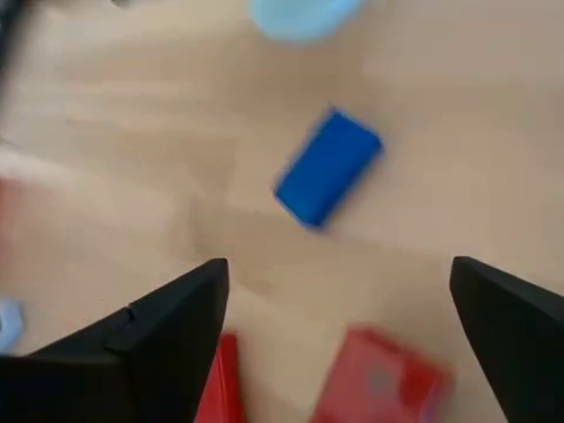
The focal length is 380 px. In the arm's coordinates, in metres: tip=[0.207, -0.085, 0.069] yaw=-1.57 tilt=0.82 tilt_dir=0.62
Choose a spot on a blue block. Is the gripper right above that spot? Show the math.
Blue block: pixel (327, 167)
Where the gripper would land: (429, 291)
Gap right in the picture: about -0.046 m
Gap up in the picture: about 0.067 m
Picture right, in the arm's axes = (cos(yaw), sin(yaw)) = (cos(-1.57), sin(-1.57)) = (0.001, -1.000)
Picture up, in the arm's axes = (-sin(yaw), cos(yaw)) = (1.000, 0.001)
Move = gap right * picture right + gap up * picture up = -0.046 * (0.001, -1.000) + 0.067 * (1.000, 0.001) = (0.067, 0.046) m
Goal = tip + move = (0.207, -0.085) + (0.067, 0.046) = (0.274, -0.039) m
Distance to move = sqrt(0.067^2 + 0.046^2) = 0.081 m
Lined up (within 0.02 m)? 0.081 >= 0.02, so no
